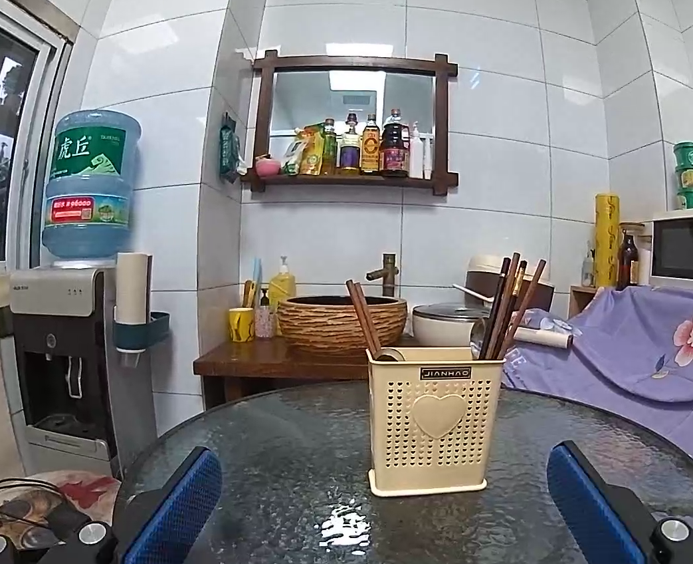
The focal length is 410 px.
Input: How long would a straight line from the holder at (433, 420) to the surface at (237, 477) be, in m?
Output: My estimate is 0.246 m.
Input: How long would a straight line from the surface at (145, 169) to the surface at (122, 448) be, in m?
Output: My estimate is 0.775 m.
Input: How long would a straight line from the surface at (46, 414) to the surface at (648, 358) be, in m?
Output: My estimate is 1.629 m.
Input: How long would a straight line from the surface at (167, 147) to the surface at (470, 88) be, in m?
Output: My estimate is 1.129 m.
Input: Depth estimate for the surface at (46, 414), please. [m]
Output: The depth is 0.849 m.
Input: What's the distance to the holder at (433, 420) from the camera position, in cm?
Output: Looks like 39.6 cm.
